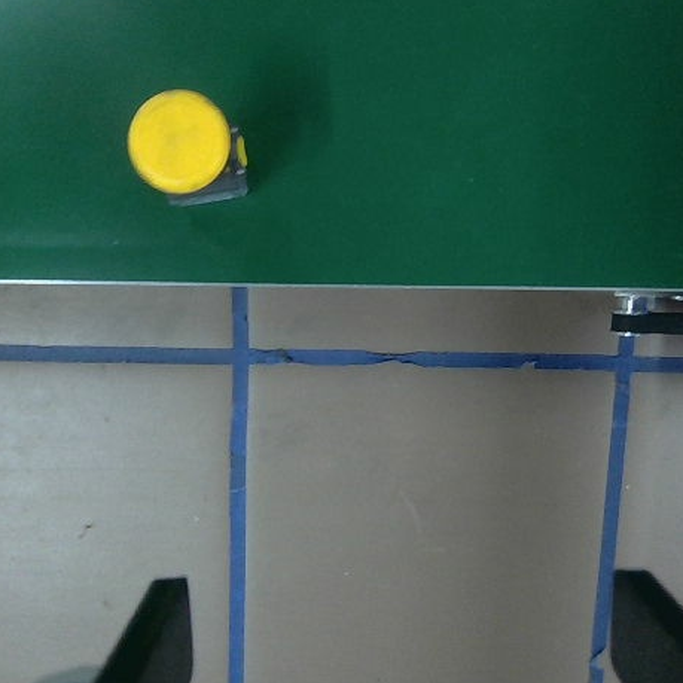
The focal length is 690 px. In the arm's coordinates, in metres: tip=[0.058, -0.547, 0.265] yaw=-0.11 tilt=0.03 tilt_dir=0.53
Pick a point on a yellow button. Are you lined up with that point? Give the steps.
Yellow button: pixel (179, 137)
Spot straight below the gripper: (356, 401)
Gap right in the image ≈ -0.073 m
Gap up in the image ≈ 0.131 m
Image right, in the arm's axes = (cos(yaw), sin(yaw)) = (cos(-0.11), sin(-0.11)) = (0.994, -0.110)
Image up, in the arm's axes = (-sin(yaw), cos(yaw)) = (0.110, 0.994)
Move = gap right × image right + gap up × image up = -0.073 × (0.994, -0.110) + 0.131 × (0.110, 0.994) = (-0.058, 0.138) m
Goal = tip + move = (0.058, -0.547) + (-0.058, 0.138) = (0.000, -0.409) m
Length of the move = √((-0.058)² + 0.138²) = 0.150 m
Lined up (within 0.02 m)? 0.150 ≥ 0.02, so no
